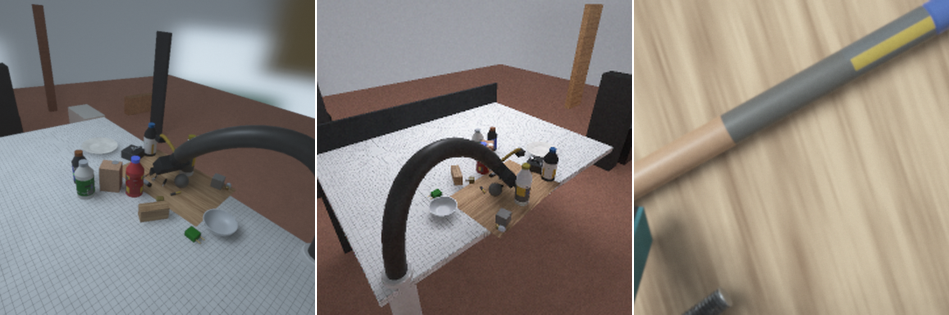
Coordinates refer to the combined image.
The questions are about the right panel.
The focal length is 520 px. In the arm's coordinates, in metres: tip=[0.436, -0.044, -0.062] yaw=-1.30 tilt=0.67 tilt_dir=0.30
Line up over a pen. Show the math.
Pen: at (749, 118)
Going straight down, the gripper lands at: (840, 219)
Offset right in the image ≈ -0.023 m
Offset up in the image ≈ 0.027 m
Image right, in the arm's axes = (cos(yaw), sin(yaw)) = (cos(-1.30), sin(-1.30)) = (0.267, -0.964)
Image up, in the arm's axes = (-sin(yaw), cos(yaw)) = (0.964, 0.267)
Move = offset right × image right + offset up × image up = -0.023 × (0.267, -0.964) + 0.027 × (0.964, 0.267) = (0.020, 0.029) m
Target = tip + move = (0.436, -0.044) + (0.020, 0.029) = (0.456, -0.015) m
Distance to move = √(0.020² + 0.029²) = 0.035 m
Lined up to begin with (within 0.02 m)? 0.035 ≥ 0.02, so no
